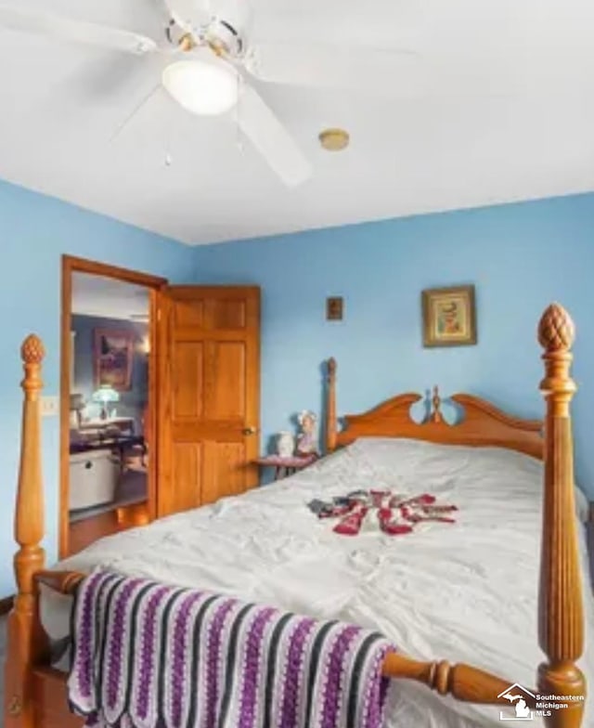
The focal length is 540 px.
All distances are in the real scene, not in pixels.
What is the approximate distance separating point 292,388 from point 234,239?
4.15 feet

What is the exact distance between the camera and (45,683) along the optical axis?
158 centimetres

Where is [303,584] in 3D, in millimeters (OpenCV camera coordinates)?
(16, 590, 1447)

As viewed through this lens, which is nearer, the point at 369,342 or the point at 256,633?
the point at 256,633

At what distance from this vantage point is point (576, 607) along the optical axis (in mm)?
933

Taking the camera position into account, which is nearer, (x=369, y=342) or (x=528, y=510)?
(x=528, y=510)

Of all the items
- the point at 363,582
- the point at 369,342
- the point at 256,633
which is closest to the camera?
the point at 256,633

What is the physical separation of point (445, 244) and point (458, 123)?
126 cm

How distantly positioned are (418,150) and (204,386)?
2.28 meters

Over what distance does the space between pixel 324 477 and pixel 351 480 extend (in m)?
0.15

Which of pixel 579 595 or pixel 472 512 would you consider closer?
pixel 579 595

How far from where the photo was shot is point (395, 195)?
325 centimetres

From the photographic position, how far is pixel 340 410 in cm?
379

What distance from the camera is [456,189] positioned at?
315 cm

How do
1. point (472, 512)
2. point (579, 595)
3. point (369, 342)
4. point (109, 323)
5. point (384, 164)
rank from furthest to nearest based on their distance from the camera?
1. point (109, 323)
2. point (369, 342)
3. point (384, 164)
4. point (472, 512)
5. point (579, 595)

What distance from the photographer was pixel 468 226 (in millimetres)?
3473

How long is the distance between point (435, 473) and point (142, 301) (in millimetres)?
4810

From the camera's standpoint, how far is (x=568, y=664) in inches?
36.4

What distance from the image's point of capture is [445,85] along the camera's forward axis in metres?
2.04

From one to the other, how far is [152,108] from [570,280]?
2.48 metres

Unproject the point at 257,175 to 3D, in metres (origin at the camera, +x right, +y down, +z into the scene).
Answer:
(-0.21, -1.03, 2.94)

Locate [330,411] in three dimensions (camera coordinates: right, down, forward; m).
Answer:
(0.24, 0.33, 3.77)

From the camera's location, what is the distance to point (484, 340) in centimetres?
340
